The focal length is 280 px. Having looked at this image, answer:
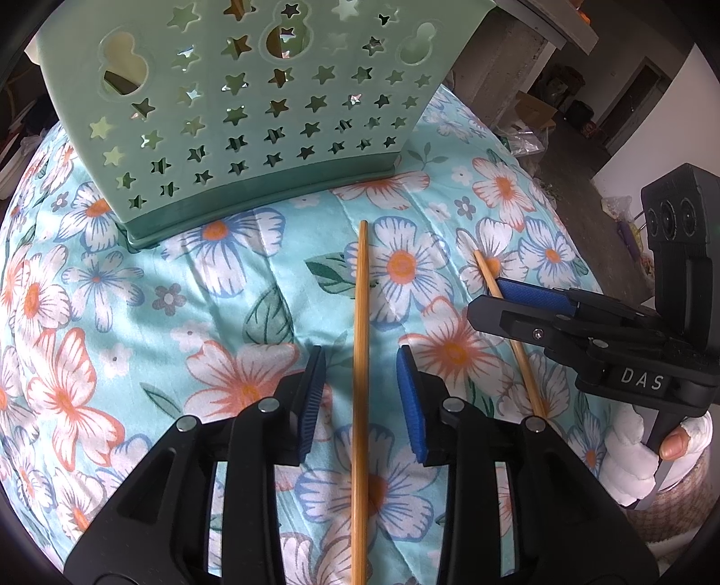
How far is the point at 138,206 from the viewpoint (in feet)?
0.325

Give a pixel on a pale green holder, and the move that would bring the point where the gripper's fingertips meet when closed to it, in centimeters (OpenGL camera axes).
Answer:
(252,113), offset (-4.6, 10.7, 3.8)

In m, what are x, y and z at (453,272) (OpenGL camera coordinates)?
(0.055, 0.008, -0.159)

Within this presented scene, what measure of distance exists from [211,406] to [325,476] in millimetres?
56

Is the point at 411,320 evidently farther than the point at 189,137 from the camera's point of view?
Yes

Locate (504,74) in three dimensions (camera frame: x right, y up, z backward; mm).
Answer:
(311, 459, -407)

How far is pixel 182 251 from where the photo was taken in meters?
0.122

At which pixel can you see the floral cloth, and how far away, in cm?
(135, 315), 9.8 cm

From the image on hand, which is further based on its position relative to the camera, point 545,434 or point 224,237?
point 224,237

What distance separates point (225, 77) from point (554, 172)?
207.4 centimetres

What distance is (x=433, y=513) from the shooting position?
0.096m

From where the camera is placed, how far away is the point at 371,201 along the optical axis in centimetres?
16.6

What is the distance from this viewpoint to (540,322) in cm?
10.5

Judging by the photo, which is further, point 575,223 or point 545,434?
point 575,223

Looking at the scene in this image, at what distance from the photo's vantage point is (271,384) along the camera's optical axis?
105 mm

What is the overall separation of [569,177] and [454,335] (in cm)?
222.7

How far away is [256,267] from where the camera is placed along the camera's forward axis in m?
0.130

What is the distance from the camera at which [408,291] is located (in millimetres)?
145

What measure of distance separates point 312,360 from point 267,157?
100mm
